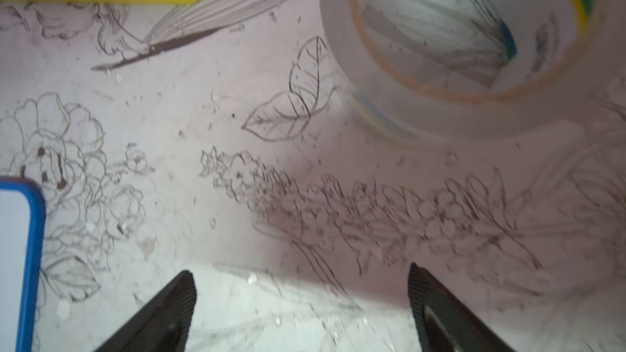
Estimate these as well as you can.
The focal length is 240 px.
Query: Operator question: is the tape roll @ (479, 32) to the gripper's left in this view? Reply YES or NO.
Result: NO
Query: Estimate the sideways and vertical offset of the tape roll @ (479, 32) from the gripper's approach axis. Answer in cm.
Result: right 9.1 cm; up 8.1 cm
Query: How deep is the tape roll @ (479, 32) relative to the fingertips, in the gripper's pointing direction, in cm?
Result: about 7.5 cm
